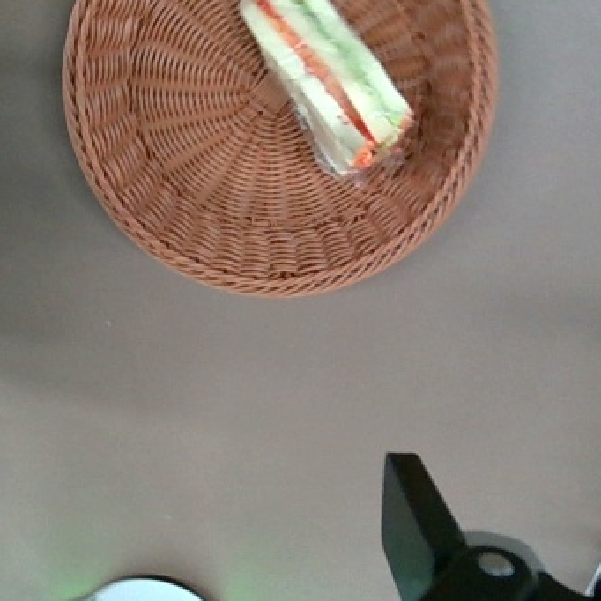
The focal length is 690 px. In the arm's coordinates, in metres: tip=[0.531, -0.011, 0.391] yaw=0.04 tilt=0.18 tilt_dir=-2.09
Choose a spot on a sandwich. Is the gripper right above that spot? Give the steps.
Sandwich: at (353, 111)
Where the gripper would land: (268, 155)
Offset right in the image ≈ 0.056 m
Offset up in the image ≈ 0.047 m
Image right, in the arm's axes = (cos(yaw), sin(yaw)) = (cos(0.04), sin(0.04)) = (0.999, 0.040)
Image up, in the arm's axes = (-sin(yaw), cos(yaw)) = (-0.040, 0.999)
Move = offset right × image right + offset up × image up = 0.056 × (0.999, 0.040) + 0.047 × (-0.040, 0.999) = (0.054, 0.049) m
Target = tip + move = (0.531, -0.011) + (0.054, 0.049) = (0.585, 0.038) m
Distance to move = √(0.054² + 0.049²) = 0.073 m
Lined up (within 0.02 m)? 0.073 ≥ 0.02, so no
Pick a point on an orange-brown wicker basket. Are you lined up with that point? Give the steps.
Orange-brown wicker basket: at (192, 150)
Where the gripper would land: (268, 155)
Offset right in the image ≈ -0.058 m
Offset up in the image ≈ 0.003 m
Image right, in the arm's axes = (cos(yaw), sin(yaw)) = (cos(0.04), sin(0.04)) = (0.999, 0.040)
Image up, in the arm's axes = (-sin(yaw), cos(yaw)) = (-0.040, 0.999)
Move = offset right × image right + offset up × image up = -0.058 × (0.999, 0.040) + 0.003 × (-0.040, 0.999) = (-0.058, 0.001) m
Target = tip + move = (0.531, -0.011) + (-0.058, 0.001) = (0.473, -0.010) m
Distance to move = √((-0.058)² + 0.001²) = 0.058 m
Lined up (within 0.02 m)? 0.058 ≥ 0.02, so no
